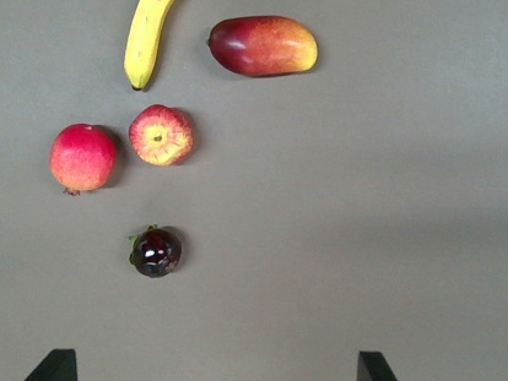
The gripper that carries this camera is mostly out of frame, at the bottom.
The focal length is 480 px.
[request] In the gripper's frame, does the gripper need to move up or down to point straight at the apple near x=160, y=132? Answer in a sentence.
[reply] To aim directly at the apple near x=160, y=132, the end effector must shift, in its own frame, up.
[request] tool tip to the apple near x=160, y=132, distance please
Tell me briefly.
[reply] 39.9 cm from the fingertips.
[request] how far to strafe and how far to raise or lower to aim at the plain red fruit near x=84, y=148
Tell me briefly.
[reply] 17.5 cm left and 8.3 cm up, then it's aligned.
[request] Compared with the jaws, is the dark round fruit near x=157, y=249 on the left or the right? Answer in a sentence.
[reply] Pretty sure it's left.
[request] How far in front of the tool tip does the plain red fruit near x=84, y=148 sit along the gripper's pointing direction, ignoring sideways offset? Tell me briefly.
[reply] The plain red fruit near x=84, y=148: 38.3 cm.
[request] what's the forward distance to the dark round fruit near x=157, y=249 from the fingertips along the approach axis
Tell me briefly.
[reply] Something like 40.5 cm.
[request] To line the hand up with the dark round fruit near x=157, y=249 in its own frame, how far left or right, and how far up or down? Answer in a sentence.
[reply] Aligning the claw with the dark round fruit near x=157, y=249 in the gripper's frame takes 9.7 cm left and 3.7 cm down.
